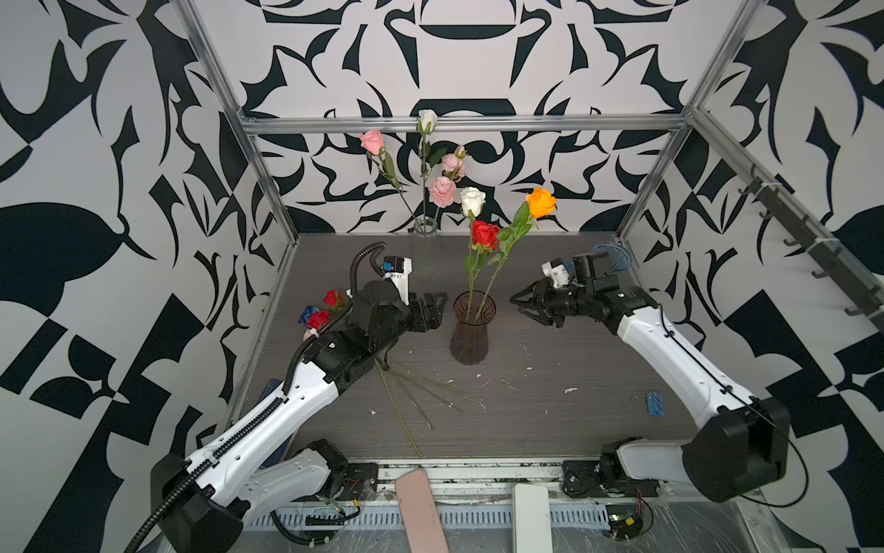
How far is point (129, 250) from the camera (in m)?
0.626
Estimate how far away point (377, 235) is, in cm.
124.1
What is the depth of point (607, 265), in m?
0.635
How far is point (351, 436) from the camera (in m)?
0.822
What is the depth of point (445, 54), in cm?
83.9
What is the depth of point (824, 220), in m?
0.623
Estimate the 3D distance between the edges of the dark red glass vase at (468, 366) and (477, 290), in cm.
22.8
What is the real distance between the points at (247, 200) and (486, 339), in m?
0.811
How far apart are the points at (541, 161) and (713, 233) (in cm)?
49.3
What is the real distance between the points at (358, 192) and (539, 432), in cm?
89.0
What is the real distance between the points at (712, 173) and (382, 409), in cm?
102.2
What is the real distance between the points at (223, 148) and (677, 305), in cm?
130.6
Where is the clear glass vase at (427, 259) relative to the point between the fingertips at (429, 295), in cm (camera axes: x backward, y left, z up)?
-32.1, 1.9, 8.6
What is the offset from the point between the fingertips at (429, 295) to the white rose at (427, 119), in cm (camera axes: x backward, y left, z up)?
-15.5, 1.1, 44.0
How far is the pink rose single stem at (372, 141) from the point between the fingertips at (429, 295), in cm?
40.9
